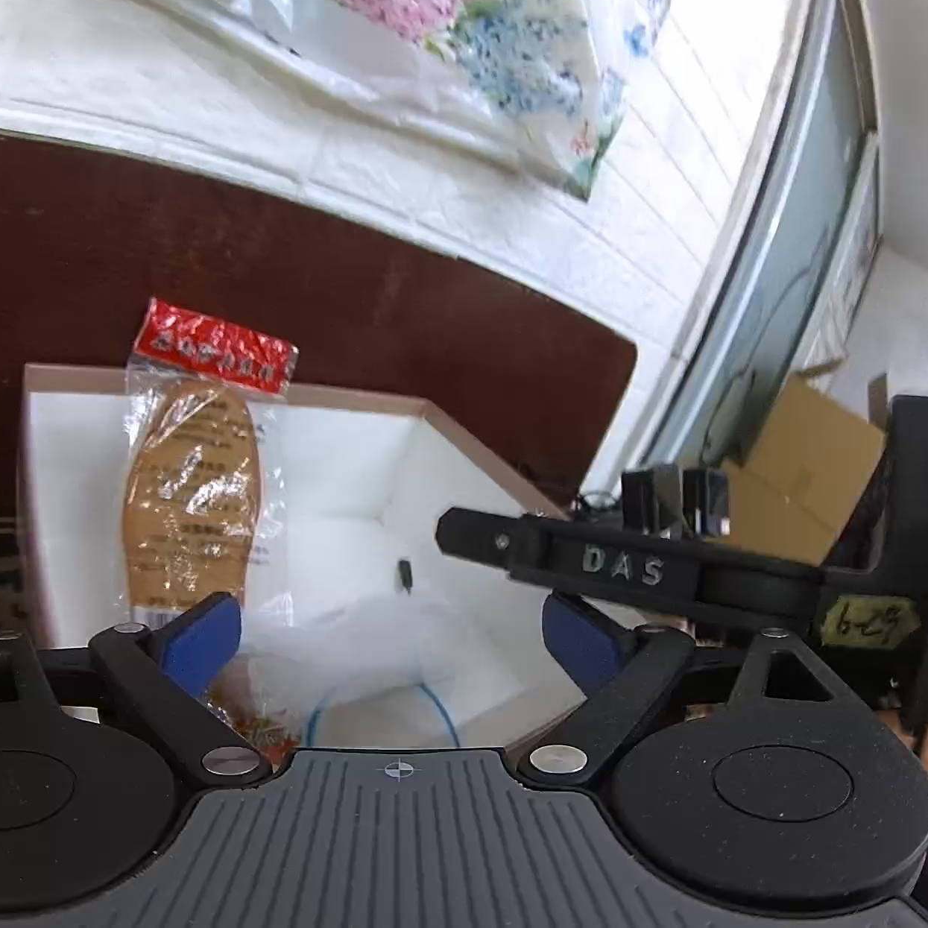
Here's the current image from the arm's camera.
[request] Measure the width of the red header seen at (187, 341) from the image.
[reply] 3.4 centimeters wide.
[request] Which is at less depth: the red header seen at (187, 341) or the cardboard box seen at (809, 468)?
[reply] The red header is closest.
